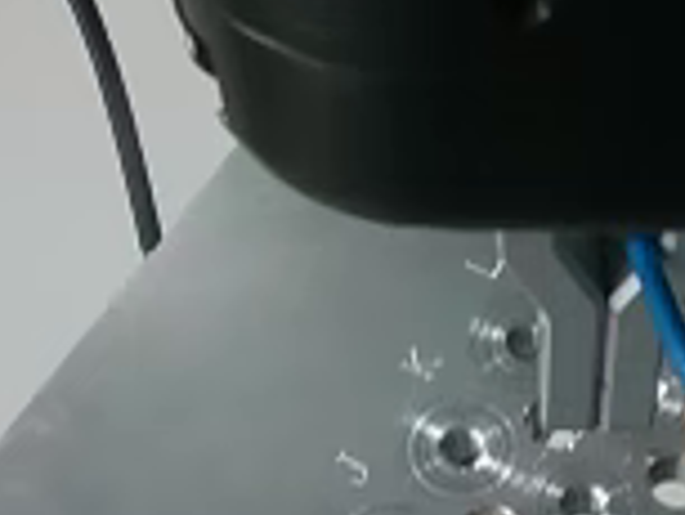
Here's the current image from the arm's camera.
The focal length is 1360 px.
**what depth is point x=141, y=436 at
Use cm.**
~20.8cm

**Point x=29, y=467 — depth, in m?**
~0.207m

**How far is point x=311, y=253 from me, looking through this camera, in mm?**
~222mm

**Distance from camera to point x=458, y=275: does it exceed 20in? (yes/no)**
no

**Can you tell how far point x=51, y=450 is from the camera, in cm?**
~20.9cm

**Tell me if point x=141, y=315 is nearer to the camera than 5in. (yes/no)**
no

